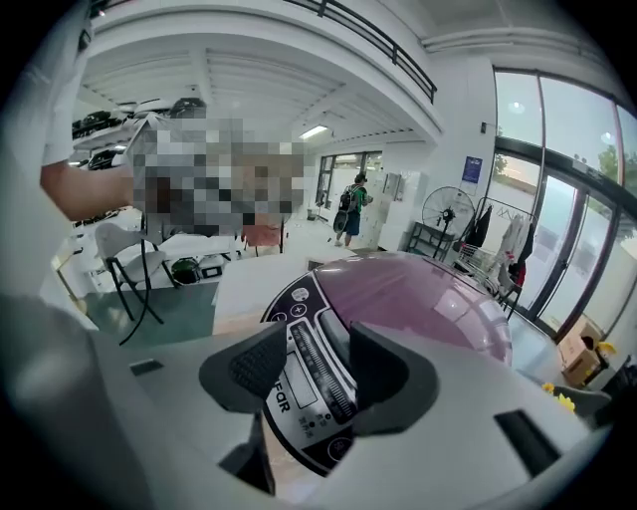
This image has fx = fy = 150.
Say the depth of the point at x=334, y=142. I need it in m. The distance from the camera to the point at x=334, y=142 is 4.649 m.
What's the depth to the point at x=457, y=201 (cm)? The camera is separated from the point at x=457, y=201 by 206.3 cm.
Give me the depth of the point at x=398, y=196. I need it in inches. The point at x=398, y=196 appears at a camera distance of 110.9 in.
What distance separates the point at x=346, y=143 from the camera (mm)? Along the camera's viewing axis, the point at x=346, y=143 is 4231 mm out.
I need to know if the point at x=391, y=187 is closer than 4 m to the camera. Yes
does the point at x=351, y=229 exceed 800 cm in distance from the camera No
